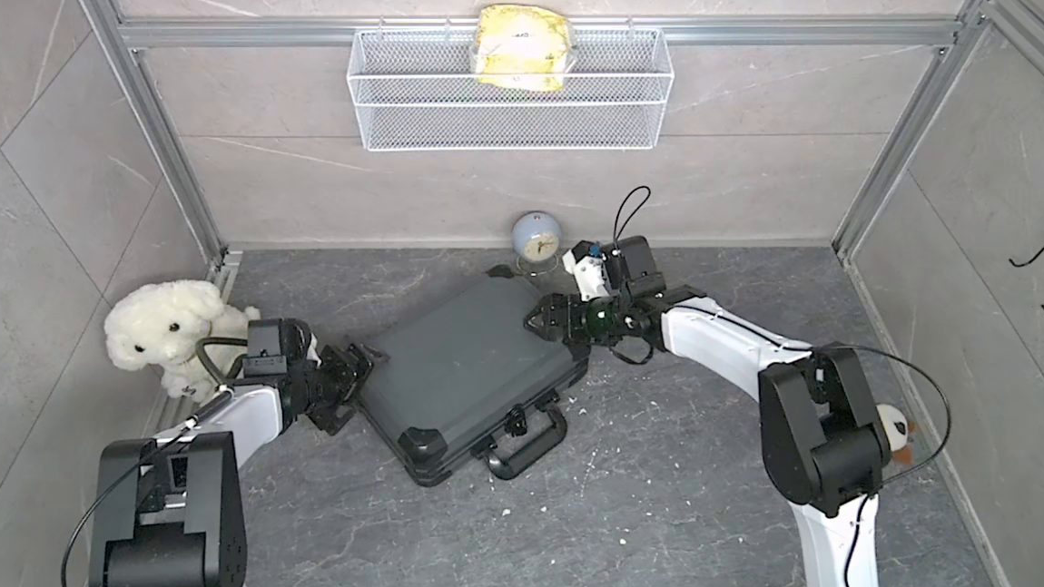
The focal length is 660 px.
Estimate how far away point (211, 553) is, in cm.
47.4
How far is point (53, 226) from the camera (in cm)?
83.2
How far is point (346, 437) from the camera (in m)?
0.986
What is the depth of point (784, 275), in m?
1.198
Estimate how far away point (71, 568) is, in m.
0.436
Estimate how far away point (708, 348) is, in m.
0.695
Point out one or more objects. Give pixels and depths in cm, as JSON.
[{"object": "yellow packet in basket", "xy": [520, 48], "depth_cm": 87.7}, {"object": "white wire mesh basket", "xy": [401, 94], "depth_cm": 90.6}]
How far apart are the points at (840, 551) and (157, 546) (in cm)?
57.3
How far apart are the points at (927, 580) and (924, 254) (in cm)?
49.4
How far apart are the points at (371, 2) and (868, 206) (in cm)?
91.1
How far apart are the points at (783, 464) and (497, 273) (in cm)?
56.5
